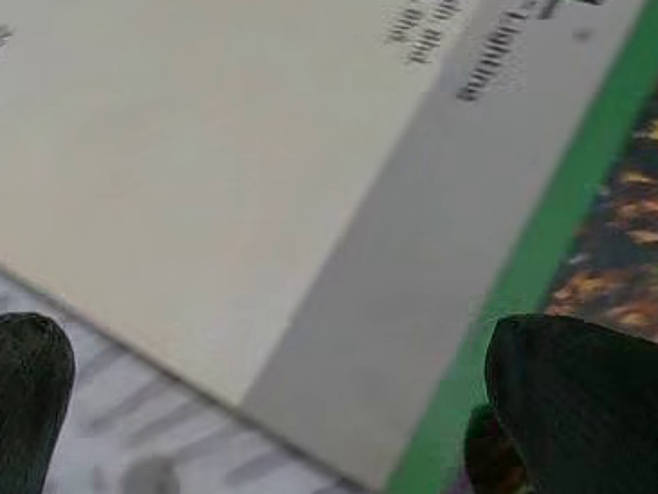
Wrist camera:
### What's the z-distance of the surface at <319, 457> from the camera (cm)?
14.0

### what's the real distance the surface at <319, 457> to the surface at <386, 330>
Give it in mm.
28

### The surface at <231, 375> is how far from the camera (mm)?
146

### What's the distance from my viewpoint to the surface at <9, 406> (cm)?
7.4

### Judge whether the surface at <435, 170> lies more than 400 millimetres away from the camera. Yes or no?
No.

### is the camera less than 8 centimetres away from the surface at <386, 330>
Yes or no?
No.

